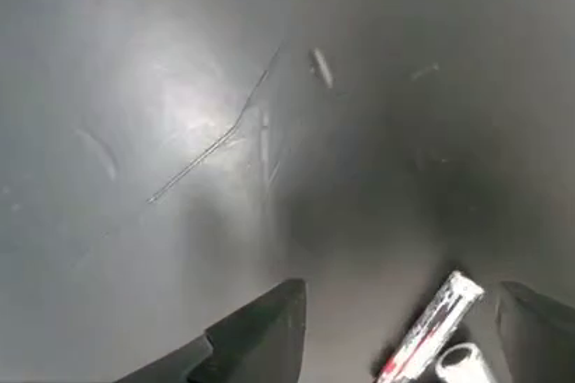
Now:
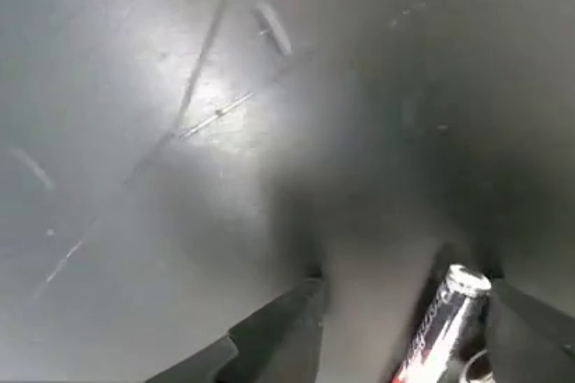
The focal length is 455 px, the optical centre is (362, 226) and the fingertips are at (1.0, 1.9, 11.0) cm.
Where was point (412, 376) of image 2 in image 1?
[404, 360]
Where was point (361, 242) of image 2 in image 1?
[359, 250]
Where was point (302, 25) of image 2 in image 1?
[345, 68]
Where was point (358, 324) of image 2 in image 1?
[354, 317]
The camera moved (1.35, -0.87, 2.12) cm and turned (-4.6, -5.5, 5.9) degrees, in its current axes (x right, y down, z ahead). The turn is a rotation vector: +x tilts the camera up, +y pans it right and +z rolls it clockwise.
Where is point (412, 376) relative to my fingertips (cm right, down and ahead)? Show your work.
Same point in image 1: (404, 360)
Lens distortion: small
With the camera's turn undone = (404, 360) rotated by (4.6, 5.5, -5.9) degrees = (459, 316)
Shift in y = 316 - 376 = -60 px
Pixels from centre = 316 - 226 = 90 px
Depth = (focal length × move down - pixels from centre × move ahead) / shift = (455 × (-0.87) - 90 × 2.12) / (-60) = (-395.85 - 190.8) / (-60) = -586.65 / (-60) = 9.8 cm
Right of the camera = (x - centre x) × depth / focal length = (412 - 362) × 9.8 / 455 = 1.1 cm
Down from the camera = (y - centre y) × depth / focal length = (376 - 226) × 9.8 / 455 = 3.2 cm
Offset = (right, down, depth) - fingertips = (1.1, 3.2, 9.8) - (1.0, 1.9, 11.0) = (0.1, 1.3, -1.2) cm
Between the fingers? yes
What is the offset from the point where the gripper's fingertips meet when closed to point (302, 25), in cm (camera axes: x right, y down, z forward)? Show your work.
Same point in image 1: (345, 68)
Lens distortion: small
With the camera's turn undone = (345, 68) rotated by (4.6, 5.5, -5.9) degrees = (370, 26)
Shift in x = 370 - 302 = 68 px
Pixels from centre = 370 - 362 = 8 px
Depth = (focal length × move right - pixels from centre × move ahead) / shift = (455 × 1.35 - 8 × 2.12) / 68 = (614.25 - 16.96) / 68 = 597.29 / 68 = 8.8 cm
Right of the camera = (x - centre x) × depth / focal length = (302 - 362) × 8.8 / 455 = -1.2 cm
Down from the camera = (y - centre y) × depth / focal length = (25 - 226) × 8.8 / 455 = -3.9 cm
Offset = (right, down, depth) - fingertips = (-1.2, -3.9, 8.8) - (1.0, 1.9, 11.0) = (-2.2, -5.8, -2.2) cm
Between the fingers? no
